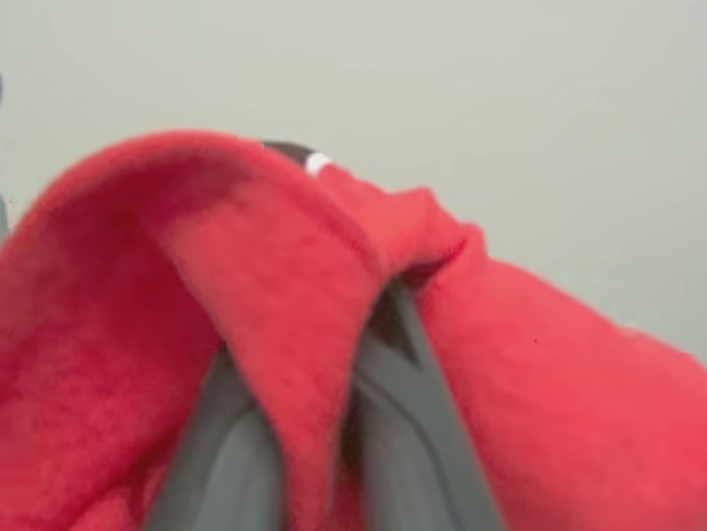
Depth of pixel x=631, y=200 from the viewer? Answer: Pixel x=631, y=200 sits about 63.9cm away.
Report the depth value at pixel x=314, y=47. Answer: Depth: 67.9cm.
Tell me the distance from the viewpoint to pixel x=322, y=72. Answer: I'd say 68.5cm.
What's the camera depth reading for pixel x=621, y=175? Answer: Pixel x=621, y=175 sits about 63.3cm away.
From this vantage point, how far off is pixel x=606, y=156? Answer: It's 63.1cm away.
Can you tell how far pixel x=481, y=196 is from the camera? Answer: It's roughly 68.5cm from the lens.
what is distance of pixel x=586, y=225 to the camera Answer: About 66.4cm.
